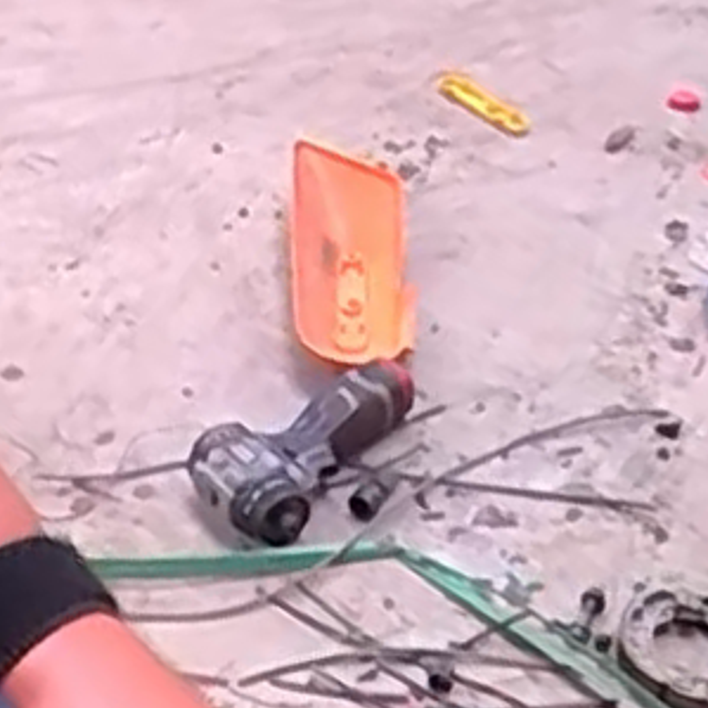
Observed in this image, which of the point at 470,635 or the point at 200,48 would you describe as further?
the point at 200,48

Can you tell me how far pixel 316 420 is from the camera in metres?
1.209

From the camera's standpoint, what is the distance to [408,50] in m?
1.832

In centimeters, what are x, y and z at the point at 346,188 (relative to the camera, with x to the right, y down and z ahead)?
(-0.8, -17.2, 152.4)

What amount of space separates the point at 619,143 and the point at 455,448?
581mm

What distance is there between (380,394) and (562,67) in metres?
0.726

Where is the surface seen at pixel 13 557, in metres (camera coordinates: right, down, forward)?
(-0.066, 0.040, 0.278)

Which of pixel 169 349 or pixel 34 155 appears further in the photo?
pixel 34 155

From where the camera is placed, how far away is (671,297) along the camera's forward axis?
1420mm

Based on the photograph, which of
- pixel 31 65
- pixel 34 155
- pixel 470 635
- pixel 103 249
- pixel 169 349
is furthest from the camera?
pixel 31 65

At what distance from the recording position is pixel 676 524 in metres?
1.173

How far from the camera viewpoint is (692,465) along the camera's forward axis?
1230mm

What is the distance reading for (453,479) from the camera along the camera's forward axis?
1210mm

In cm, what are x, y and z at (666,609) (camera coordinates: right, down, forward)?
(22.7, 18.7, 108.0)

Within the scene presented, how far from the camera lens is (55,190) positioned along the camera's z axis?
5.296 feet

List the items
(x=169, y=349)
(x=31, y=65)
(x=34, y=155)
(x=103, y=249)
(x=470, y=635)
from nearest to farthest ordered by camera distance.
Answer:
(x=470, y=635)
(x=169, y=349)
(x=103, y=249)
(x=34, y=155)
(x=31, y=65)

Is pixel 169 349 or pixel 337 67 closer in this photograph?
pixel 169 349

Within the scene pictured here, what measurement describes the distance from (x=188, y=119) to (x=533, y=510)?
2.610 ft

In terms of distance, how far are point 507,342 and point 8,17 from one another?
998 mm

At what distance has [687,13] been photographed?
1.967 metres

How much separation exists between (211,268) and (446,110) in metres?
0.391

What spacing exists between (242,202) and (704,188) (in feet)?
1.610

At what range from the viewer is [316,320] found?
1382 millimetres
